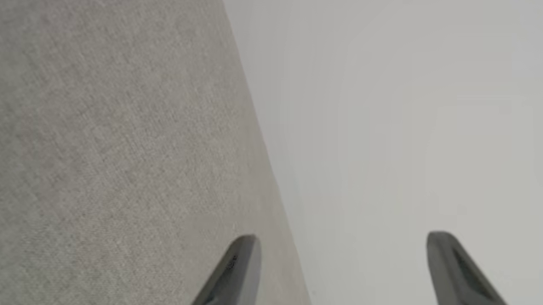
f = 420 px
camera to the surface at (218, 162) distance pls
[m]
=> 0.29 m
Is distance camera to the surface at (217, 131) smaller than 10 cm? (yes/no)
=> no
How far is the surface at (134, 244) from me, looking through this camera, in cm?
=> 21 cm
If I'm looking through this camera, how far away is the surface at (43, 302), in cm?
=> 16 cm
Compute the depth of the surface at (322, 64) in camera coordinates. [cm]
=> 45 cm
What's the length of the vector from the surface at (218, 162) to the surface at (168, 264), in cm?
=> 9 cm
